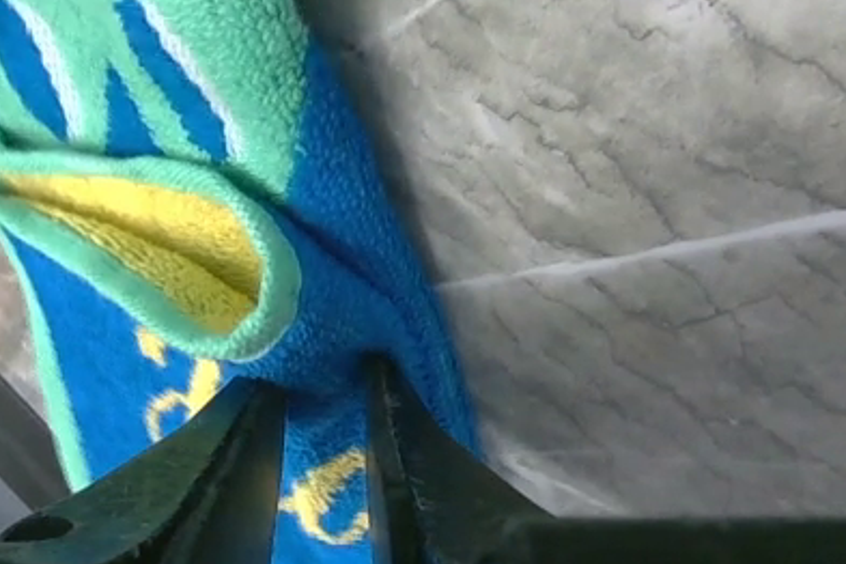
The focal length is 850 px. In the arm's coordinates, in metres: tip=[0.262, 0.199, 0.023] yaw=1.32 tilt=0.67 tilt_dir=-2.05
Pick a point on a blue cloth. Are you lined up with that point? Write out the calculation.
Blue cloth: pixel (379, 295)
Going straight down, the gripper lands at: (323, 374)
Error right in the picture ~ 0.009 m
Error up in the picture ~ 0.022 m
Picture right, in the arm's axes = (cos(yaw), sin(yaw)) = (cos(1.32), sin(1.32)) = (0.248, 0.969)
Picture up, in the arm's axes = (-sin(yaw), cos(yaw)) = (-0.969, 0.248)
Move = error right * picture right + error up * picture up = 0.009 * (0.248, 0.969) + 0.022 * (-0.969, 0.248) = (-0.019, 0.014) m
Goal = tip + move = (0.262, 0.199) + (-0.019, 0.014) = (0.243, 0.213) m
Distance to move = sqrt((-0.019)**2 + 0.014**2) = 0.024 m
Lined up (within 0.02 m)? 0.024 >= 0.02, so no
